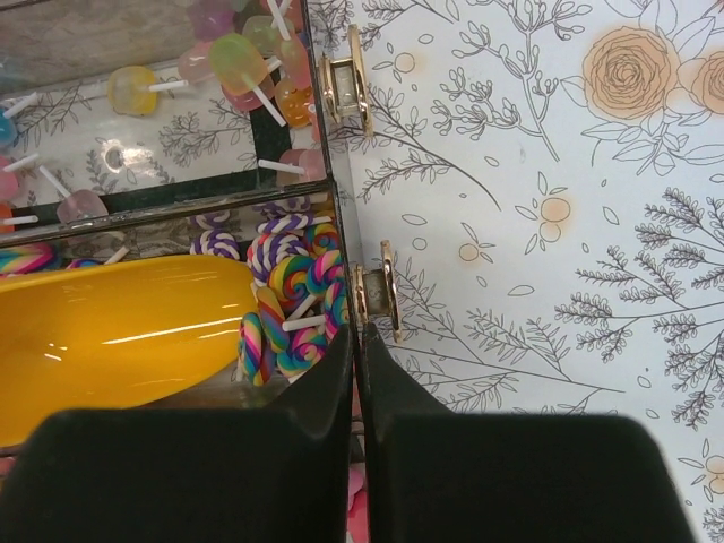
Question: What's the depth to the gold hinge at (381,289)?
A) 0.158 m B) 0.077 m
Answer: A

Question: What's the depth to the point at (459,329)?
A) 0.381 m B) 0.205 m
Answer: B

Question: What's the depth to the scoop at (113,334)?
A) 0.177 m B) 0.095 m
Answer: A

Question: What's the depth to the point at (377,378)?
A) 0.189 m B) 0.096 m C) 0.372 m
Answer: B

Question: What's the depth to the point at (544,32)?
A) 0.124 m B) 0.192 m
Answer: B

